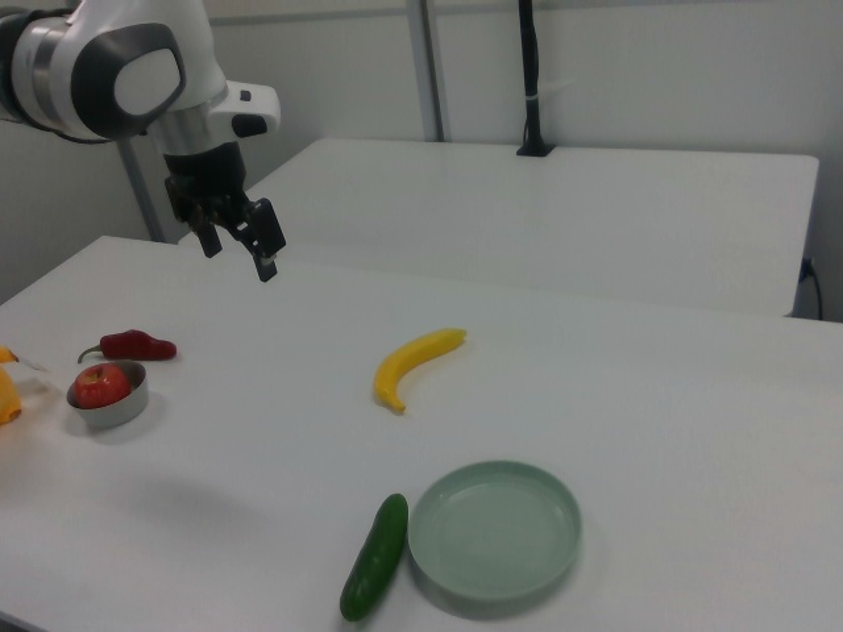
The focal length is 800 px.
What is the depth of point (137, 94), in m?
0.67
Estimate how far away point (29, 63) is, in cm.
65.5
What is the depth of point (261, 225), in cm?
82.9
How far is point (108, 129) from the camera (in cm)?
66.9
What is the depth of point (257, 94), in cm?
79.6
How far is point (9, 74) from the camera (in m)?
0.67
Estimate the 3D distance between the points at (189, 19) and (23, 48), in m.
0.14
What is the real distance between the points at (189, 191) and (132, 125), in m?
0.14
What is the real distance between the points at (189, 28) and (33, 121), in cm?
15.8
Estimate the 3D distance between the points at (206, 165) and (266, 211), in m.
0.08
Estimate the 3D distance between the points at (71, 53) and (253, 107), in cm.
18.0
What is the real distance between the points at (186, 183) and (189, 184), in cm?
0.3
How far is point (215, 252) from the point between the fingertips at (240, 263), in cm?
4.3
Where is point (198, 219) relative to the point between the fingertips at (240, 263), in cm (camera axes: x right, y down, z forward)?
-3.7, -4.7, -4.2
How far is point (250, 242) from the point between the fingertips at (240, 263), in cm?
7.4
